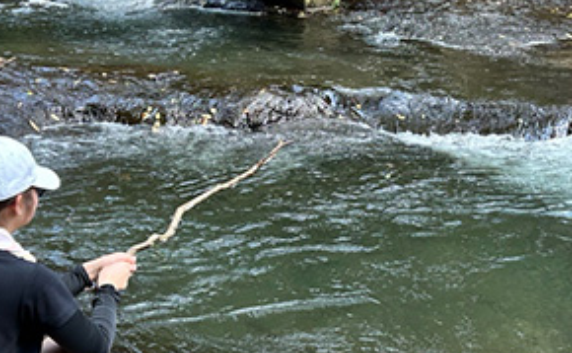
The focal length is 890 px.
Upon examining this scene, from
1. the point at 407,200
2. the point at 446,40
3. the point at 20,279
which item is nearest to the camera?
the point at 20,279

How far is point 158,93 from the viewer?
7.37 m

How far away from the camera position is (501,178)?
242 inches

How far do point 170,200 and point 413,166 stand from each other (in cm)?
181

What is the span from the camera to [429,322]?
4.27 metres

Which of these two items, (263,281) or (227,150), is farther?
(227,150)

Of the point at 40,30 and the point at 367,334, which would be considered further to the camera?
the point at 40,30

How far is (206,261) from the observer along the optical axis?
4831mm

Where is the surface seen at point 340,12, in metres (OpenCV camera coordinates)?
(0.66, -1.98, 10.73)

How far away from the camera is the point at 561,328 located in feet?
13.9

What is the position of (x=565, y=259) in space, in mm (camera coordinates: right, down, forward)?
(1568, 465, 4986)

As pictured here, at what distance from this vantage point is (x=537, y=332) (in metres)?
4.20

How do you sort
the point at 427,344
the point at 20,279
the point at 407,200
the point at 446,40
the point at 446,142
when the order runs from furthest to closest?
the point at 446,40 > the point at 446,142 > the point at 407,200 > the point at 427,344 > the point at 20,279

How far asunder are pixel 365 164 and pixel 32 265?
13.7 feet

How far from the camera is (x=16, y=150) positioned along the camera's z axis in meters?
2.40

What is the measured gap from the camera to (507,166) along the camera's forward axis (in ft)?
20.9

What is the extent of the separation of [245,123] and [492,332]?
337cm

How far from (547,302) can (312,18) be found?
21.3ft

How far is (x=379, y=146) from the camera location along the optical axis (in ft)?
22.1

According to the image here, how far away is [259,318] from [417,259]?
114 centimetres

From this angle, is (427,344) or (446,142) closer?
(427,344)

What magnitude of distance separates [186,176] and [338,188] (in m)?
1.04

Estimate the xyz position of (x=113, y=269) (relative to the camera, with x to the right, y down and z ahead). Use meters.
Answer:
(-0.56, 0.30, 2.89)
